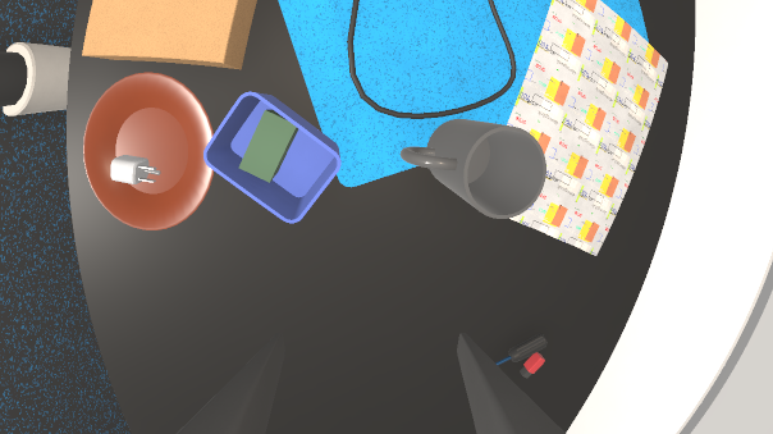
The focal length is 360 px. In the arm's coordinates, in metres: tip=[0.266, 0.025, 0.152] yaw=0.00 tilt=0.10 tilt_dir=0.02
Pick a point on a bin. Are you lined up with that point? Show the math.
Bin: pixel (293, 168)
Spot straight below the gripper: (347, 203)
Error right in the image ≈ -0.051 m
Error up in the image ≈ 0.038 m
Image right, in the arm's axes = (cos(yaw), sin(yaw)) = (cos(0.00), sin(0.00)) = (1.000, 0.000)
Image up, in the arm's axes = (-sin(yaw), cos(yaw)) = (0.000, 1.000)
Move = error right · image right + error up · image up = -0.051 · (1.000, 0.000) + 0.038 · (0.000, 1.000) = (-0.051, 0.038) m
Goal = tip + move = (0.266, 0.025) + (-0.051, 0.038) = (0.215, 0.063) m
Length of the move = √((-0.051)² + 0.038²) = 0.064 m
Lined up (within 0.02 m)? 0.064 ≥ 0.02, so no
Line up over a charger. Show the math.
Charger: pixel (132, 169)
Spot straight below the gripper: (347, 203)
Error right in the image ≈ -0.209 m
Error up in the image ≈ 0.054 m
Image right, in the arm's axes = (cos(yaw), sin(yaw)) = (cos(0.00), sin(0.00)) = (1.000, 0.000)
Image up, in the arm's axes = (-sin(yaw), cos(yaw)) = (0.000, 1.000)
Move = error right · image right + error up · image up = -0.209 · (1.000, 0.000) + 0.054 · (0.000, 1.000) = (-0.209, 0.054) m
Goal = tip + move = (0.266, 0.025) + (-0.209, 0.054) = (0.057, 0.079) m
Length of the move = √((-0.209)² + 0.054²) = 0.216 m
Lined up already (within 0.02 m)? 0.216 ≥ 0.02, so no
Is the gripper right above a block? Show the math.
Block: pixel (269, 146)
Spot straight below the gripper: (347, 203)
Error right in the image ≈ -0.066 m
Error up in the image ≈ 0.066 m
Image right, in the arm's axes = (cos(yaw), sin(yaw)) = (cos(0.00), sin(0.00)) = (1.000, 0.000)
Image up, in the arm's axes = (-sin(yaw), cos(yaw)) = (0.000, 1.000)
Move = error right · image right + error up · image up = -0.066 · (1.000, 0.000) + 0.066 · (0.000, 1.000) = (-0.066, 0.066) m
Goal = tip + move = (0.266, 0.025) + (-0.066, 0.066) = (0.200, 0.091) m
Length of the move = √((-0.066)² + 0.066²) = 0.093 m
Lined up (within 0.02 m)? 0.093 ≥ 0.02, so no
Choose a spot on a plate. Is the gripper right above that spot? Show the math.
Plate: pixel (155, 136)
Spot straight below the gripper: (347, 203)
Error right in the image ≈ -0.196 m
Error up in the image ≈ 0.081 m
Image right, in the arm's axes = (cos(yaw), sin(yaw)) = (cos(0.00), sin(0.00)) = (1.000, 0.000)
Image up, in the arm's axes = (-sin(yaw), cos(yaw)) = (0.000, 1.000)
Move = error right · image right + error up · image up = -0.196 · (1.000, 0.000) + 0.081 · (0.000, 1.000) = (-0.196, 0.081) m
Goal = tip + move = (0.266, 0.025) + (-0.196, 0.081) = (0.070, 0.106) m
Length of the move = √((-0.196)² + 0.081²) = 0.212 m
Lined up (within 0.02 m)? 0.212 ≥ 0.02, so no
